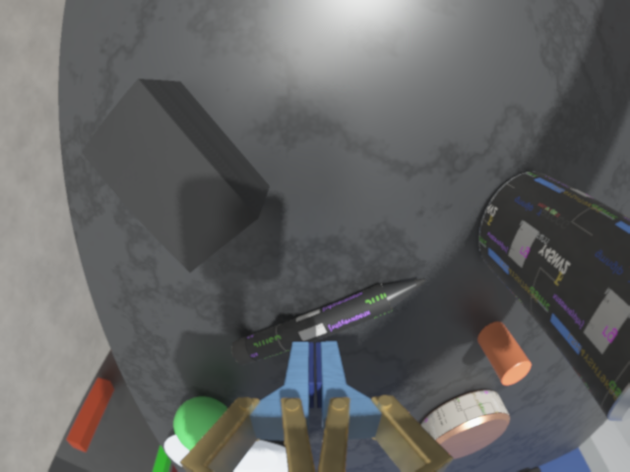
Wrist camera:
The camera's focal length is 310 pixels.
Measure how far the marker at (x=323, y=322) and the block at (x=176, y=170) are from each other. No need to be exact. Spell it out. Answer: Four inches.
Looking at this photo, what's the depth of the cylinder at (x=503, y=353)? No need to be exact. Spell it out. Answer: Six inches.
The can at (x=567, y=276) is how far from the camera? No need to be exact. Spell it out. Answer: Three inches.
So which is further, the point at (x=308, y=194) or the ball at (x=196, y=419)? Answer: The ball at (x=196, y=419).
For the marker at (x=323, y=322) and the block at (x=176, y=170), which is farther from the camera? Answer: The marker.
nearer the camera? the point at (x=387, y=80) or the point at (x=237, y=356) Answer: The point at (x=387, y=80).
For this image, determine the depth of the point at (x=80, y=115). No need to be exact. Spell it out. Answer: Five inches.
